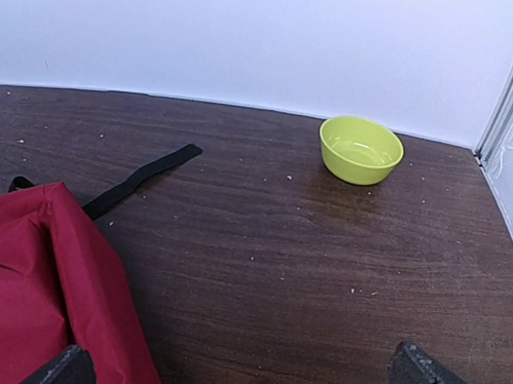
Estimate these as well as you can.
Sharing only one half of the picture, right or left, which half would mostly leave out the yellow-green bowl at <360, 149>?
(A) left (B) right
(A) left

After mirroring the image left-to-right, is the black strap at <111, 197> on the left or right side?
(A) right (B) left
(A) right

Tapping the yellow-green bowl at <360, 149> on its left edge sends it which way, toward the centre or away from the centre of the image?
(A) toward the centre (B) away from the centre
(B) away from the centre

